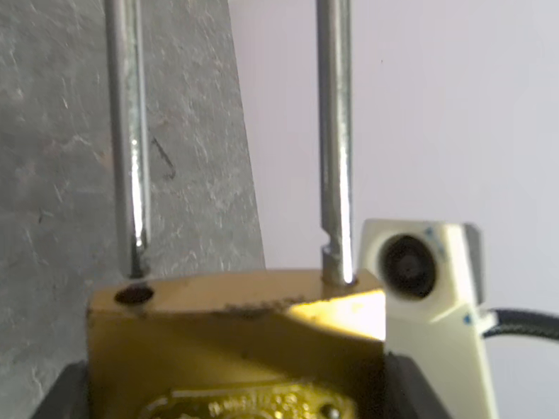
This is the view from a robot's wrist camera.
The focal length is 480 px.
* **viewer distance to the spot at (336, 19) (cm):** 8.7
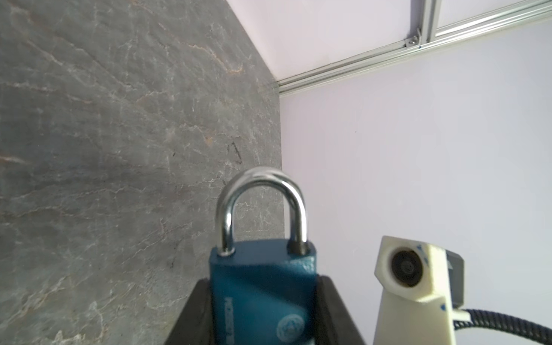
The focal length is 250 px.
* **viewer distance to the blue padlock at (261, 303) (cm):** 8.3
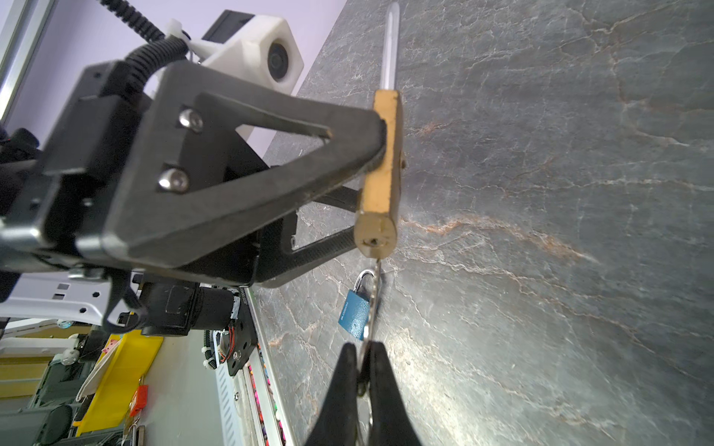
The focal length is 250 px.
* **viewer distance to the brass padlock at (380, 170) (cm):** 7.9
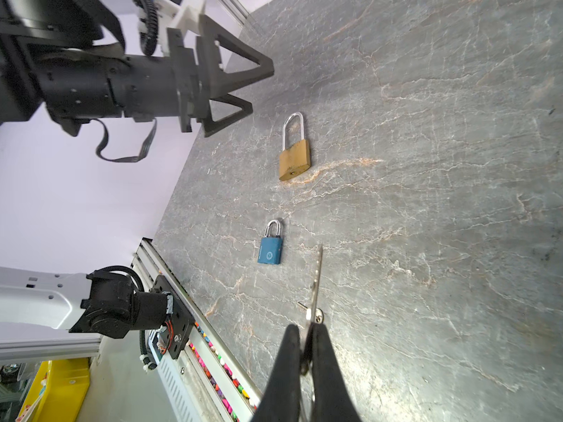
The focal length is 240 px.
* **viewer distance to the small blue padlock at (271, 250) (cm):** 33.9
